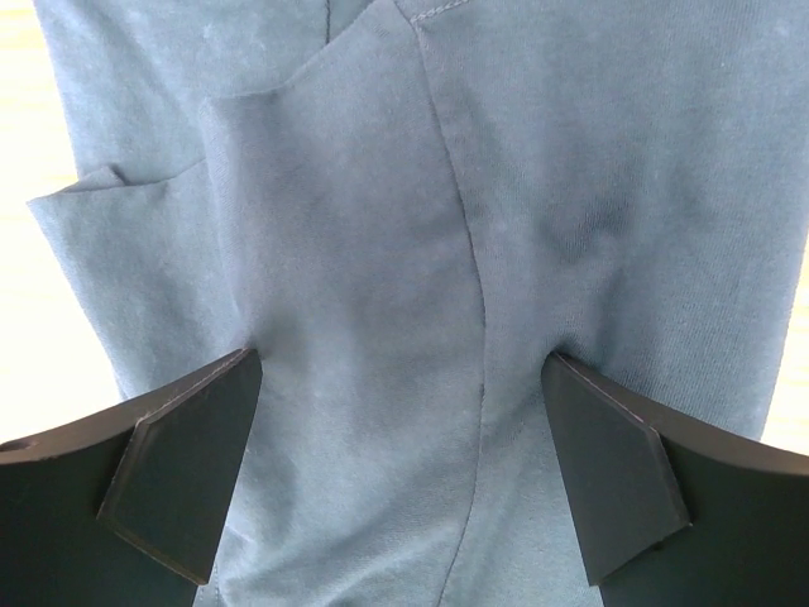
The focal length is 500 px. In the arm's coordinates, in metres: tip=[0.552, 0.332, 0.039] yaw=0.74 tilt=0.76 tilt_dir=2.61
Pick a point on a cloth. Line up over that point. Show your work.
Cloth: pixel (482, 189)
Where the gripper would land: (397, 362)
Error right in the picture ≈ 0.024 m
Error up in the picture ≈ 0.051 m
Picture right, in the arm's axes = (cos(yaw), sin(yaw)) = (cos(0.74), sin(0.74)) = (0.738, 0.674)
Picture up, in the arm's axes = (-sin(yaw), cos(yaw)) = (-0.674, 0.738)
Move = error right × picture right + error up × picture up = 0.024 × (0.738, 0.674) + 0.051 × (-0.674, 0.738) = (-0.017, 0.054) m
New position = tip + move = (0.552, 0.332) + (-0.017, 0.054) = (0.535, 0.386) m
Distance to move = √((-0.017)² + 0.054²) = 0.057 m
Lined up already (within 0.02 m)? 0.057 ≥ 0.02, so no
